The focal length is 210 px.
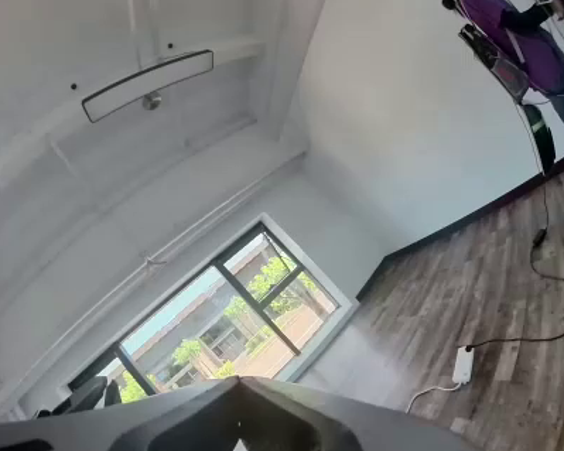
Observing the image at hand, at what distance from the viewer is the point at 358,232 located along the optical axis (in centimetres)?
312.7

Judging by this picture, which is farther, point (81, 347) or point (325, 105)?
point (325, 105)

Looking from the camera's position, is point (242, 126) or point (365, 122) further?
point (242, 126)

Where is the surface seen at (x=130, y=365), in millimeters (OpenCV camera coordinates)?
(-1716, 1572, 1701)

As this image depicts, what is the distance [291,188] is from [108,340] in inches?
119.33

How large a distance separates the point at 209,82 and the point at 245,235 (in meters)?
2.019

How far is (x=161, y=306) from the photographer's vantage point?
218.0cm

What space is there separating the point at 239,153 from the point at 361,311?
2639mm

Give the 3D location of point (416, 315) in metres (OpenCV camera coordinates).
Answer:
(1.135, 0.681, 1.562)

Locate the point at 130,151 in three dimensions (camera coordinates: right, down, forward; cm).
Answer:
(-171.6, -95.6, 212.9)

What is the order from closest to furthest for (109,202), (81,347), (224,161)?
(81,347) → (109,202) → (224,161)

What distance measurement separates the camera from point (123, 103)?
1.303 meters

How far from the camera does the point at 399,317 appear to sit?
1.733m

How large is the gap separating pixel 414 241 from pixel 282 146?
2274 mm

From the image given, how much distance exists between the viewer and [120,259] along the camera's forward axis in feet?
6.323

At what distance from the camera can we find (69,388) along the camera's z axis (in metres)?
1.236

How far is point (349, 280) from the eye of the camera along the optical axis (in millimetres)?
2728

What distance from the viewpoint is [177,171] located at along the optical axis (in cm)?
261.5

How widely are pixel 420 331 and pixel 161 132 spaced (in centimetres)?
328.2

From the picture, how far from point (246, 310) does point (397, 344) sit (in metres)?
1.728

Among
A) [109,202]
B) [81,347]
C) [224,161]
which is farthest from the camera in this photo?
[224,161]

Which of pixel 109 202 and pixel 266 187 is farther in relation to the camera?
pixel 266 187

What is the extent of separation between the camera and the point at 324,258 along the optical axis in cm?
275.0
